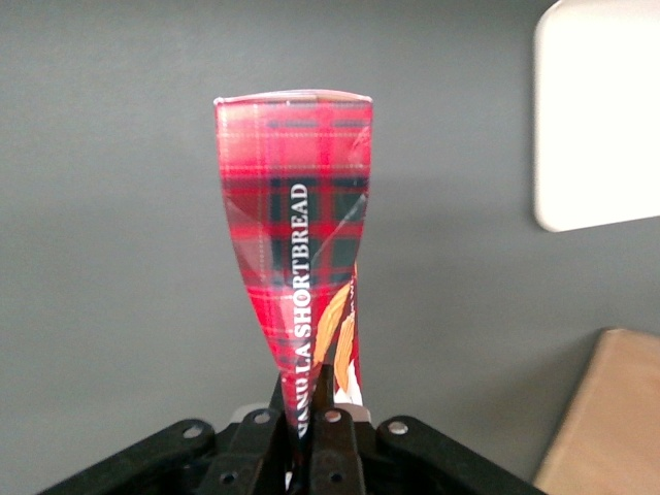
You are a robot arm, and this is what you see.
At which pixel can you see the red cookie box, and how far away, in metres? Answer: (299, 258), 0.101m
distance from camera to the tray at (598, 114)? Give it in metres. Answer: 0.484
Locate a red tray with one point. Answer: red tray not found
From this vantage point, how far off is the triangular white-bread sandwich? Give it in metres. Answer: not in view
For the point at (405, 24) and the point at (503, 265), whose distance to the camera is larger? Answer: point at (503, 265)
